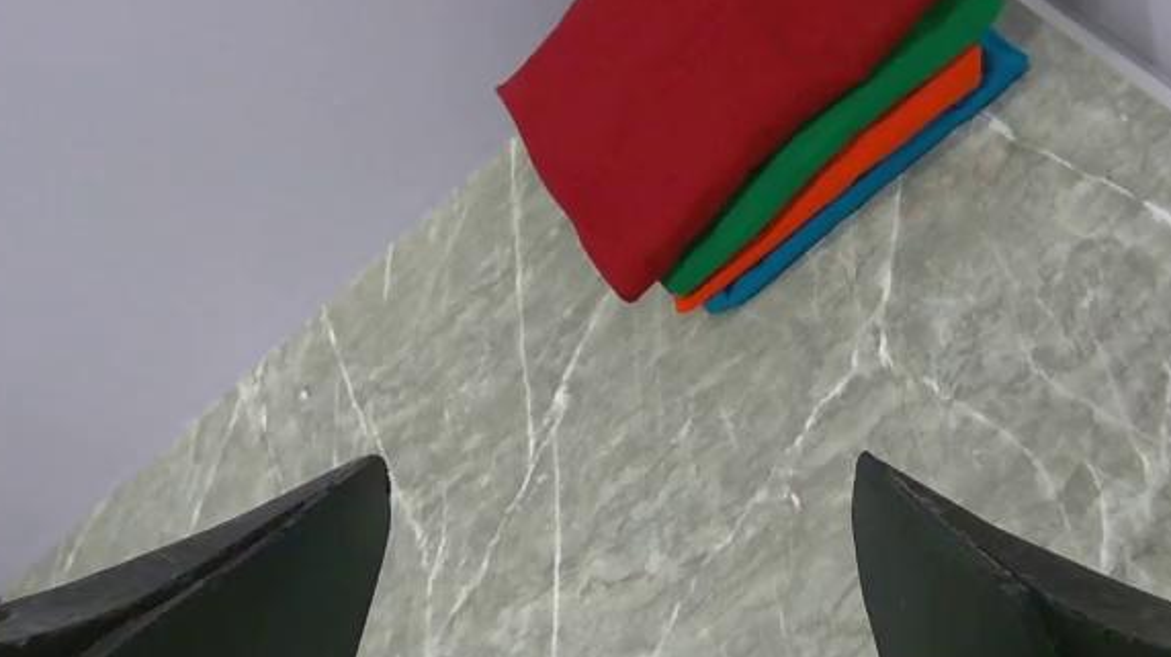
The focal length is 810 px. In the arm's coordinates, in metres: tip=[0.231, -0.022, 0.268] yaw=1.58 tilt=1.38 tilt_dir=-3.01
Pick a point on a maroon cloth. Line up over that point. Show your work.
Maroon cloth: at (740, 9)
Where the gripper would land: (966, 652)
Offset right in the picture ≈ -0.037 m
Offset up in the picture ≈ 0.320 m
Picture right, in the arm's axes = (cos(yaw), sin(yaw)) = (cos(1.58), sin(1.58)) = (-0.009, 1.000)
Picture up, in the arm's axes = (-sin(yaw), cos(yaw)) = (-1.000, -0.009)
Move = offset right · picture right + offset up · picture up = -0.037 · (-0.009, 1.000) + 0.320 · (-1.000, -0.009) = (-0.320, -0.040) m
Goal = tip + move = (0.231, -0.022) + (-0.320, -0.040) = (-0.089, -0.062) m
Length of the move = √((-0.320)² + (-0.040)²) = 0.322 m
Lined up before moving (within 0.02 m)? 0.322 ≥ 0.02, so no
